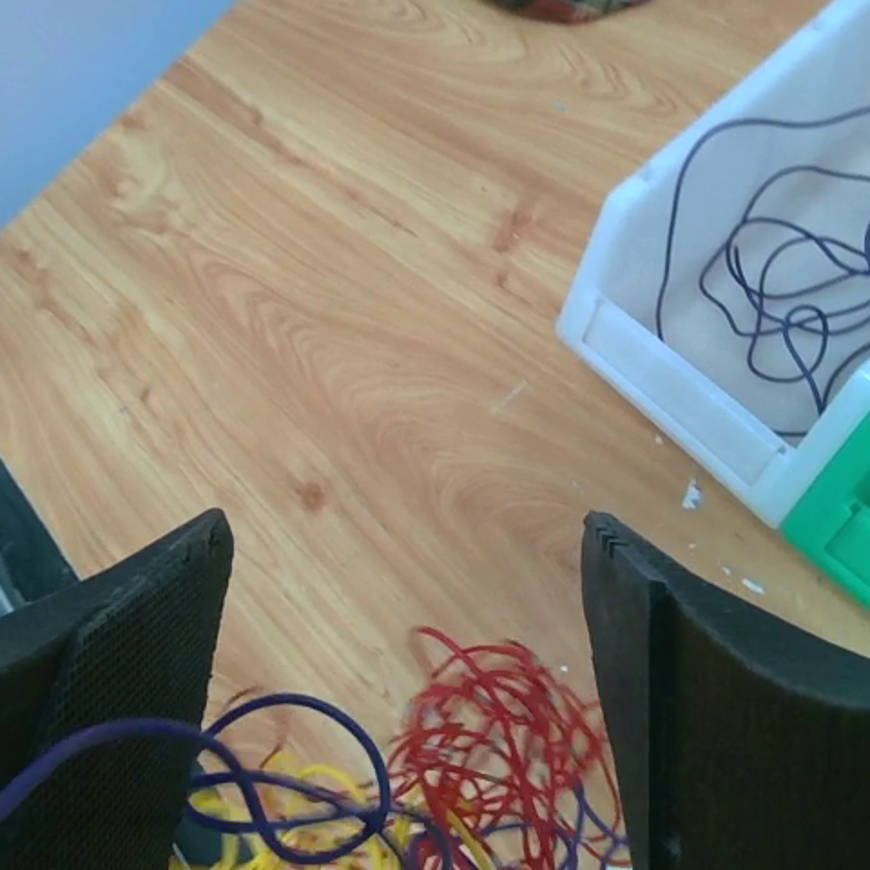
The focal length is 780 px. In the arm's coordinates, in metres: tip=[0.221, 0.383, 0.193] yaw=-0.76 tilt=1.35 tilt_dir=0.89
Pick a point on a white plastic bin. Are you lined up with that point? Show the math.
White plastic bin: at (854, 62)
Going straight down, the gripper lands at: (567, 680)
Gap right in the image ≈ 0.139 m
Gap up in the image ≈ 0.215 m
Image right, in the arm's axes = (cos(yaw), sin(yaw)) = (cos(-0.76), sin(-0.76)) = (0.725, -0.689)
Image up, in the arm's axes = (-sin(yaw), cos(yaw)) = (0.689, 0.725)
Move = gap right · image right + gap up · image up = 0.139 · (0.725, -0.689) + 0.215 · (0.689, 0.725) = (0.249, 0.060) m
Goal = tip + move = (0.221, 0.383) + (0.249, 0.060) = (0.470, 0.443) m
Distance to move = √(0.249² + 0.060²) = 0.256 m
Lined up (within 0.02 m)? 0.256 ≥ 0.02, so no
